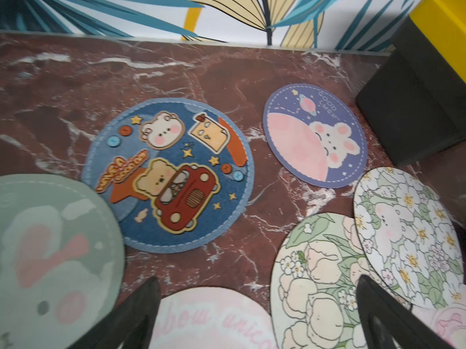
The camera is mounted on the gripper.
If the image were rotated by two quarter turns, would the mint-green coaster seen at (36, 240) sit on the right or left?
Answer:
right
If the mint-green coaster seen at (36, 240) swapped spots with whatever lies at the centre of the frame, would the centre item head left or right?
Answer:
left
